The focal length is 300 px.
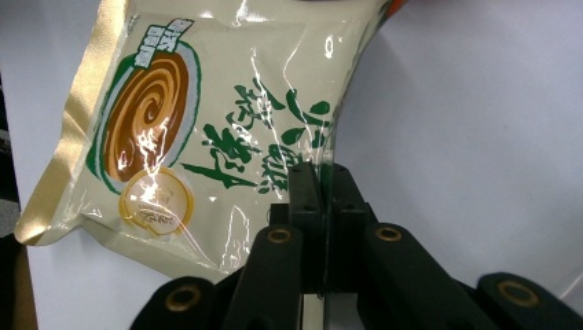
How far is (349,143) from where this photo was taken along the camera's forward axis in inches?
4.55

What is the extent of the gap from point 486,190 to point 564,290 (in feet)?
0.113

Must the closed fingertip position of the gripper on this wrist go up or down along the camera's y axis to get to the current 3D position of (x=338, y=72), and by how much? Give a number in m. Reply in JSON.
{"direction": "up", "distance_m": 0.045}

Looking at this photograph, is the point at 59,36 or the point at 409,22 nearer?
the point at 409,22

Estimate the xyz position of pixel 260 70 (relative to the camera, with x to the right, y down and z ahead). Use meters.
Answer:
(-0.013, -0.039, 0.124)

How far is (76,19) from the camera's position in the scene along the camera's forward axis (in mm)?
179

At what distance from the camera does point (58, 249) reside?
142 millimetres

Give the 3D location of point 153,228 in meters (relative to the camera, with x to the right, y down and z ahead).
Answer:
(-0.053, 0.025, 0.115)

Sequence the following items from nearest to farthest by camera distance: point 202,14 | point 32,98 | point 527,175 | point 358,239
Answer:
point 358,239
point 527,175
point 202,14
point 32,98

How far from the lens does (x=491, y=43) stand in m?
0.111

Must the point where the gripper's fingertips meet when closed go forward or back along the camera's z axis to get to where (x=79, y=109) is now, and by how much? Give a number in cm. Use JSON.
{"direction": "forward", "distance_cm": 2.5}

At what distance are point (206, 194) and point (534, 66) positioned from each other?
128mm

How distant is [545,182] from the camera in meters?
0.096

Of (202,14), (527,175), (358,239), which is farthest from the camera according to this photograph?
(202,14)

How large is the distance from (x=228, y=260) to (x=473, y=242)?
81mm

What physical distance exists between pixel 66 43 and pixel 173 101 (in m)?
0.110

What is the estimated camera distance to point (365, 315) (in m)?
0.072

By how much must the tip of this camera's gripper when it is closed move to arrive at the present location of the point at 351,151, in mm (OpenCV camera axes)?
(14, -12, 2)

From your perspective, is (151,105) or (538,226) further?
(151,105)

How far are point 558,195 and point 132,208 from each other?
0.485 feet

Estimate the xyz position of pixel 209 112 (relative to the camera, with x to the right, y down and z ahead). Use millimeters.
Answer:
(-33, -21, 121)

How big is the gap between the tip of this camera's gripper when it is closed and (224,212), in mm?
37

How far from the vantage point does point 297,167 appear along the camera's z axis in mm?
104

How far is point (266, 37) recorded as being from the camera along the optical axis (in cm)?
13.1

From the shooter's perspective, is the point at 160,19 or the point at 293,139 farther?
the point at 160,19

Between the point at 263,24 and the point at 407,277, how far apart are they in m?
0.121

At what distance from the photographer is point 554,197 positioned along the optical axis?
3.70 inches
